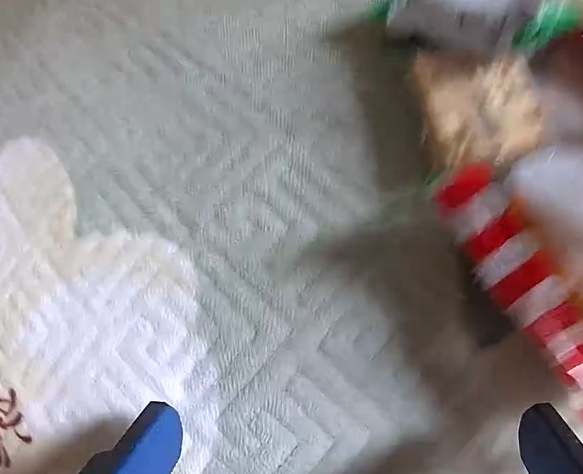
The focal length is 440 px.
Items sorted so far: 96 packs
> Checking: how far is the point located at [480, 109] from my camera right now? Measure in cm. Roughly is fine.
about 13 centimetres
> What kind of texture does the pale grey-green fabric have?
It has a raised, quilted-looking pattern of angular, maze-like lines.
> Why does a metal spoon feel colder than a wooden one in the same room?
Metal conducts heat away from your hand faster than wood does, so it feels colder even at the same temperature.
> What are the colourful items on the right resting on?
They appear to be resting on the pale, textured fabric.
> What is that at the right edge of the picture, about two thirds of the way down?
It is a blurry, long item with red and white stripes, possibly a wrapped snack.
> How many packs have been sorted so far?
96 packs.
